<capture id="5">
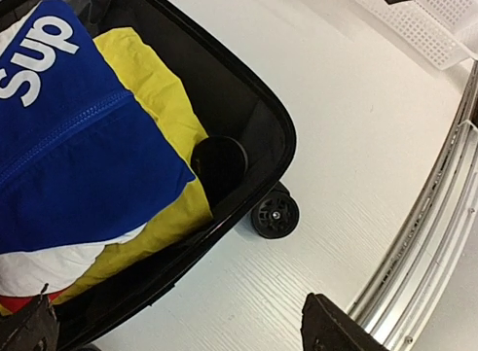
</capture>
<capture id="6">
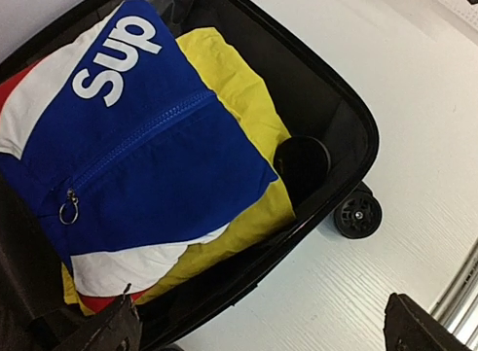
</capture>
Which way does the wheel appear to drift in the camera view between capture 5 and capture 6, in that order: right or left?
right
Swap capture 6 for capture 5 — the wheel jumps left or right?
left
